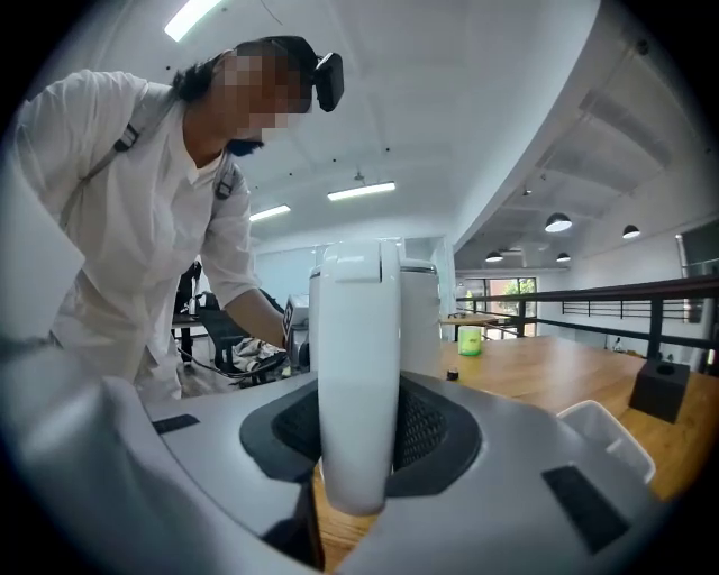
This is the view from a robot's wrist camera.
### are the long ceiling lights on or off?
they're on

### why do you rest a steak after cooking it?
so it keeps its juices

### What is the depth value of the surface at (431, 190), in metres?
3.69

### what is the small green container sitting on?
the wooden table

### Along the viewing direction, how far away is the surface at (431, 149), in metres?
2.63

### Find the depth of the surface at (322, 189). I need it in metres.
3.88

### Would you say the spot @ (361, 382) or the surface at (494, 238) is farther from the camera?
surface at (494, 238)

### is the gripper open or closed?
the gripper looks open, with its two jaws spread apart.

